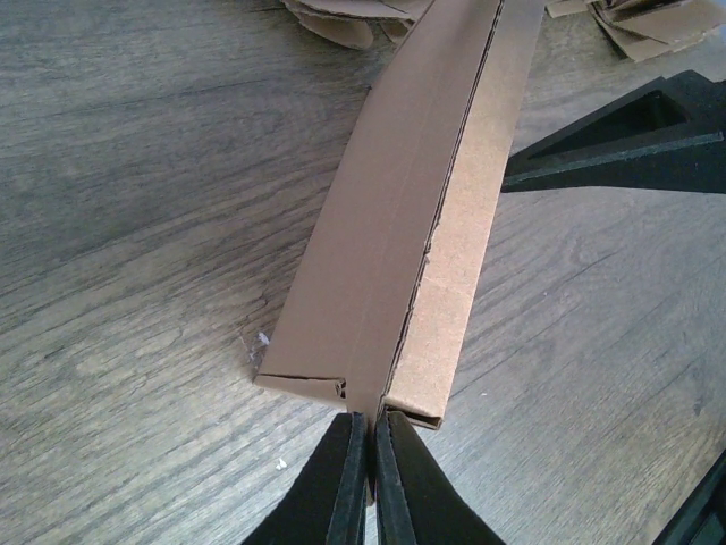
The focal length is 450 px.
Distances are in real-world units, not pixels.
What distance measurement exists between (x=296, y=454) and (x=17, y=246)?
0.540 ft

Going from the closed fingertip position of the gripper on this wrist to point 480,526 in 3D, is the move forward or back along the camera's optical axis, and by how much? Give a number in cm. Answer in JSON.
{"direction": "back", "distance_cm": 4.2}

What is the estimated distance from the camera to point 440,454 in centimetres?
26.6

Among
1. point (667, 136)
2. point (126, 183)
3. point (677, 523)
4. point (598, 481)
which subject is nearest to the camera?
point (667, 136)

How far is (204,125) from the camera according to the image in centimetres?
24.4

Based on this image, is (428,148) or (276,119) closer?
(428,148)

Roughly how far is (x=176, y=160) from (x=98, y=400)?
0.124 meters

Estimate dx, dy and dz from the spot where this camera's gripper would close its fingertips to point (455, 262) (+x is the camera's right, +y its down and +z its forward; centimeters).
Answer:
(2.4, -3.8, 2.9)

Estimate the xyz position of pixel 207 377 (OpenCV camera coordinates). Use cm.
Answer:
(-8.0, 5.0, 22.1)

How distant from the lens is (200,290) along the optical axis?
22.7 cm

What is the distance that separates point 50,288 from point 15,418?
0.057 m

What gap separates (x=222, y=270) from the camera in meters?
0.233

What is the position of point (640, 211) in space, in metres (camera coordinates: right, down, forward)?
(0.239, -0.056, 0.385)

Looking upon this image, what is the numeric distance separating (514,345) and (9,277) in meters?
0.284

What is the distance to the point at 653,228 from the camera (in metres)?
0.388

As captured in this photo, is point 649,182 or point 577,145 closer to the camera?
point 649,182

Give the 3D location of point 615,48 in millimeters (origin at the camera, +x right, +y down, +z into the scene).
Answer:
(233, -215, 414)

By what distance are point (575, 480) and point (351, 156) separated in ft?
0.866

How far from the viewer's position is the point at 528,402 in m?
0.299

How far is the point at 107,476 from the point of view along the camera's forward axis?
197 millimetres

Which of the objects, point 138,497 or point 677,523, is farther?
point 677,523

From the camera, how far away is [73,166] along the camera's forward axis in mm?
213

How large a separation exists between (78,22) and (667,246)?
1.509ft

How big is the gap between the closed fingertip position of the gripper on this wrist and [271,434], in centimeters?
15.0

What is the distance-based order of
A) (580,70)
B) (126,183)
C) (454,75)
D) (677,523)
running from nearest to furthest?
(454,75), (126,183), (677,523), (580,70)

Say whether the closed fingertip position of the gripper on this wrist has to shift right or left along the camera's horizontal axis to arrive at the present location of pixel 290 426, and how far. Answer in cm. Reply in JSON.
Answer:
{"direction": "left", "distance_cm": 4.1}

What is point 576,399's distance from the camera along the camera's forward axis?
0.317 m
